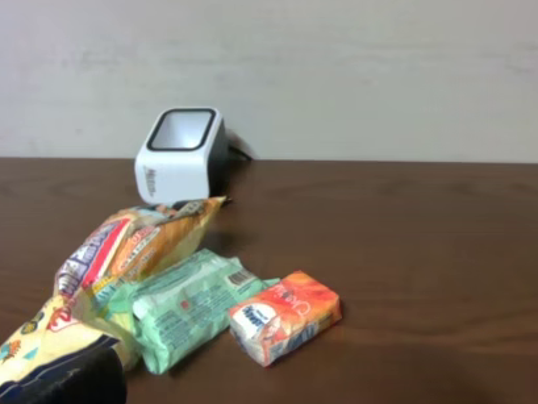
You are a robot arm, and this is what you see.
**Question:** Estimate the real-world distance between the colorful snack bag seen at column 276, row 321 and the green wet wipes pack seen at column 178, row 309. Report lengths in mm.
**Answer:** 71mm

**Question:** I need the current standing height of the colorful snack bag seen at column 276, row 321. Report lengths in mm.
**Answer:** 31mm

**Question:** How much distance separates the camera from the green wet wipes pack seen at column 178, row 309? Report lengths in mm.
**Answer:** 302mm

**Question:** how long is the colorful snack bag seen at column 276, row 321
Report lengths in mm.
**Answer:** 76mm

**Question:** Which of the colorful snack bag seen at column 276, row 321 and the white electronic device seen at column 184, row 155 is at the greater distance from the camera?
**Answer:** the white electronic device

